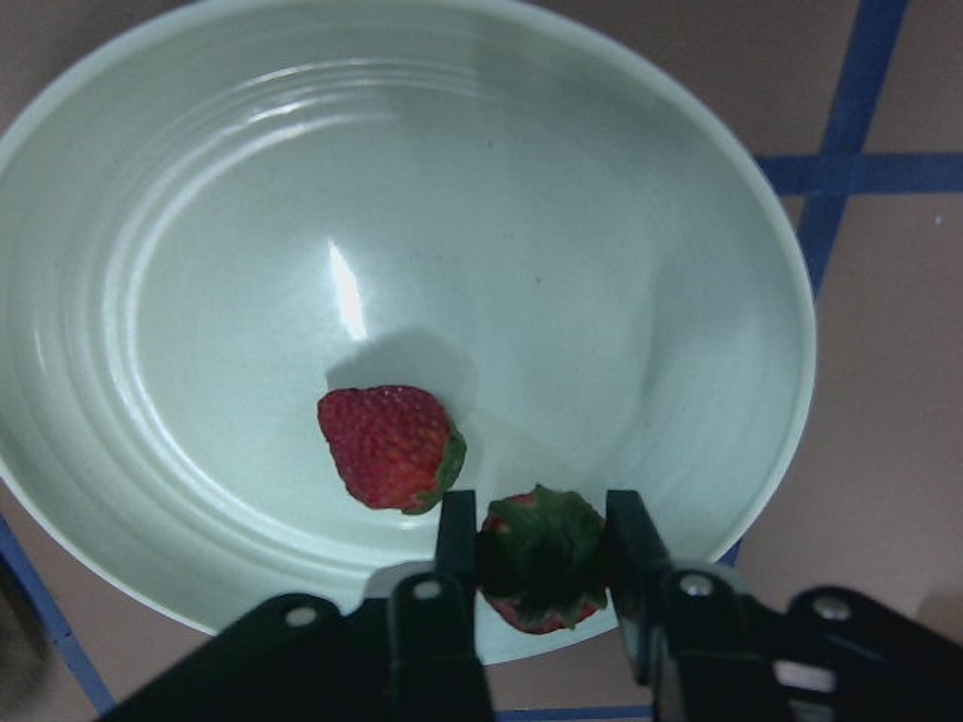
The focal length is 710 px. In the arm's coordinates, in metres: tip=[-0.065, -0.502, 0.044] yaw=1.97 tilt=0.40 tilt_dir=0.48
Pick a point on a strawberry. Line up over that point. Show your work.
Strawberry: at (396, 444)
Going straight down, the gripper lands at: (544, 529)
Gap right in the picture ~ -0.034 m
Gap up in the picture ~ 0.010 m
Picture right, in the arm's axes = (cos(yaw), sin(yaw)) = (cos(1.97), sin(1.97)) = (-0.389, 0.921)
Picture up, in the arm's axes = (-sin(yaw), cos(yaw)) = (-0.921, -0.389)
Move = gap right * picture right + gap up * picture up = -0.034 * (-0.389, 0.921) + 0.010 * (-0.921, -0.389) = (0.004, -0.035) m
New position = tip + move = (-0.065, -0.502) + (0.004, -0.035) = (-0.061, -0.537) m
Distance to move = sqrt(0.004**2 + (-0.035)**2) = 0.035 m
Lined up to begin with (within 0.02 m)? 0.035 >= 0.02, so no
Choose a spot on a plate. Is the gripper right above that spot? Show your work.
Plate: at (273, 203)
Going straight down, the gripper lands at: (544, 529)
Gap right in the picture ~ -0.057 m
Gap up in the picture ~ 0.064 m
Picture right, in the arm's axes = (cos(yaw), sin(yaw)) = (cos(1.97), sin(1.97)) = (-0.389, 0.921)
Picture up, in the arm's axes = (-sin(yaw), cos(yaw)) = (-0.921, -0.389)
Move = gap right * picture right + gap up * picture up = -0.057 * (-0.389, 0.921) + 0.064 * (-0.921, -0.389) = (-0.037, -0.077) m
New position = tip + move = (-0.065, -0.502) + (-0.037, -0.077) = (-0.102, -0.579) m
Distance to move = sqrt((-0.037)**2 + (-0.077)**2) = 0.085 m
Lined up (within 0.02 m)? 0.085 >= 0.02, so no
